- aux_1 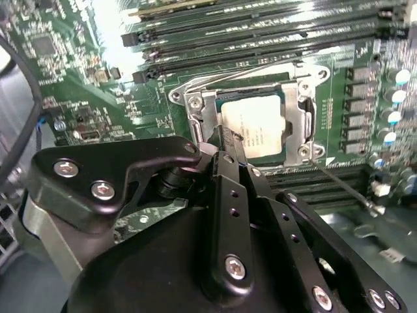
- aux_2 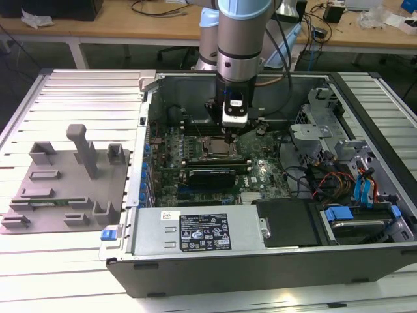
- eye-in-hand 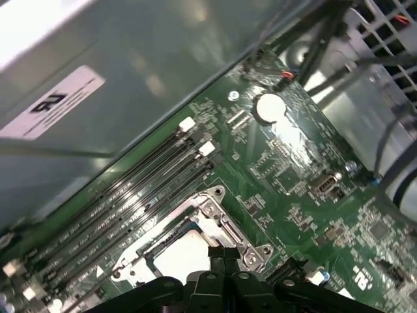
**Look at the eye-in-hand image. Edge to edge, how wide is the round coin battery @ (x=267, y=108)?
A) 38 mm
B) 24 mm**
B

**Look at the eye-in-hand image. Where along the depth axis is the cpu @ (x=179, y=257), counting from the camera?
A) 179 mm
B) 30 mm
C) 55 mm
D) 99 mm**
A

